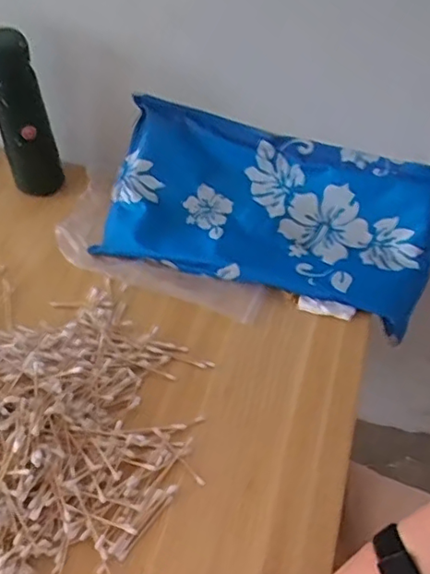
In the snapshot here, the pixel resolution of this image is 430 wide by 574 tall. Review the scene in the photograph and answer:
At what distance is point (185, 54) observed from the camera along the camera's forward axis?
638mm

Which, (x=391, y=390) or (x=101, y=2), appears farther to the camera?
(x=391, y=390)

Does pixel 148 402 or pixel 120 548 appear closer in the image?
pixel 120 548

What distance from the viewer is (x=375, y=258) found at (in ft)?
2.025

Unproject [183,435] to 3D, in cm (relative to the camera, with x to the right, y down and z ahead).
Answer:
(-3.0, 13.7, 52.1)

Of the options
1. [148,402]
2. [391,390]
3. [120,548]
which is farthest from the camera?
[391,390]

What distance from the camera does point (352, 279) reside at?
23.49 inches

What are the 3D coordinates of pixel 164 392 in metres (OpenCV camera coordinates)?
(-0.049, 0.104, 0.554)

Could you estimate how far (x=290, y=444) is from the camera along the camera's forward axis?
521 mm

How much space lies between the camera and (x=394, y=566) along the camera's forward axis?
1.137 feet

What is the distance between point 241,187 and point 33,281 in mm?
252

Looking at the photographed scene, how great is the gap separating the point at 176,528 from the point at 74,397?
151 mm

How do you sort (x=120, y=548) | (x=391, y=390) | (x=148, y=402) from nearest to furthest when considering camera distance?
(x=120, y=548), (x=148, y=402), (x=391, y=390)

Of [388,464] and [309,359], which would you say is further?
[388,464]

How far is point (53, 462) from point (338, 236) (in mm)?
370

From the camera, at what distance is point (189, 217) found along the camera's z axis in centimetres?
65.1

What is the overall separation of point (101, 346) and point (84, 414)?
0.251ft

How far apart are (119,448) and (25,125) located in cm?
37.4

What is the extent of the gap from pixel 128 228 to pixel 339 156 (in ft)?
0.776

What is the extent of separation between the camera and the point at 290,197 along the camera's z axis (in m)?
0.637

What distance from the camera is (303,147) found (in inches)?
24.71

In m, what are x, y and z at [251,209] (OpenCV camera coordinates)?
(0.040, -0.084, 0.645)

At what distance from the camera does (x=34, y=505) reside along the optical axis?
462 millimetres
